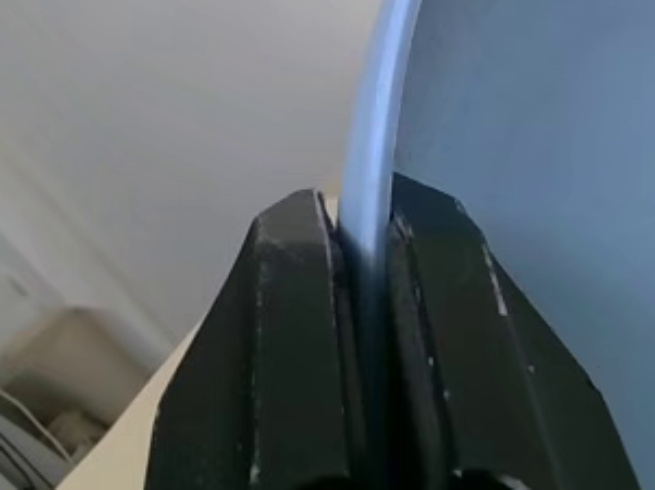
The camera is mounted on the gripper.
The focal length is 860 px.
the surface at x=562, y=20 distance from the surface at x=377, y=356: 0.087 m
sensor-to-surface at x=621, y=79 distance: 0.152 m
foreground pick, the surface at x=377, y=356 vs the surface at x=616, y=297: The surface at x=377, y=356
